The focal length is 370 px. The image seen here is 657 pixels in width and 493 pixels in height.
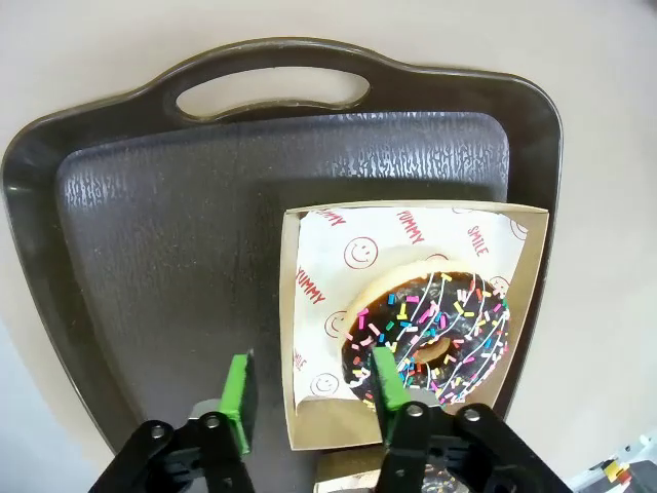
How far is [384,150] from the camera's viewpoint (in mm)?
181

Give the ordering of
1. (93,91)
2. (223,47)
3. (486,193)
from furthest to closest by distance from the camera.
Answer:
(486,193) → (93,91) → (223,47)

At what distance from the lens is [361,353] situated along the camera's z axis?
0.551ft

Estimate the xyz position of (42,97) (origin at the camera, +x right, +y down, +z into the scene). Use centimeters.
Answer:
(-14.9, -8.4, 14.6)

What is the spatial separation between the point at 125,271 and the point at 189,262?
38mm

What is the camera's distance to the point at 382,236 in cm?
16.3

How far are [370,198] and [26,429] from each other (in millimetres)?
350

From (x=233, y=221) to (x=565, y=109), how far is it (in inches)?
8.22

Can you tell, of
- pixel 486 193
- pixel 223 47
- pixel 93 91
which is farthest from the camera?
pixel 486 193

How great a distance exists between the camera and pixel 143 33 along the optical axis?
144 millimetres

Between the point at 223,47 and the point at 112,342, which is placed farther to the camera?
the point at 112,342

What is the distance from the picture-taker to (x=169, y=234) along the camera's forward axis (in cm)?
18.2

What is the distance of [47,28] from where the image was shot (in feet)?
0.43

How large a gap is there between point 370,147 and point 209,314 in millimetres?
125

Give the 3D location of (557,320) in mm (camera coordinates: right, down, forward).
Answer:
(184, 52, 247)

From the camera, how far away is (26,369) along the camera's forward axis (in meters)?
0.21

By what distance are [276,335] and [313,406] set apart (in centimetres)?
4.8

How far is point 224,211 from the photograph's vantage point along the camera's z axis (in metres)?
0.18

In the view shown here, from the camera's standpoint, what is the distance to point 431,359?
17.4cm

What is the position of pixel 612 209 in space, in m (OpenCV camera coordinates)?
(0.215, -0.033, 0.215)

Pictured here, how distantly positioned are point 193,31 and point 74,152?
3.42 inches

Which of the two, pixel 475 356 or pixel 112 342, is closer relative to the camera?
pixel 475 356

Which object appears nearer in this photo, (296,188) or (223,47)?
(223,47)
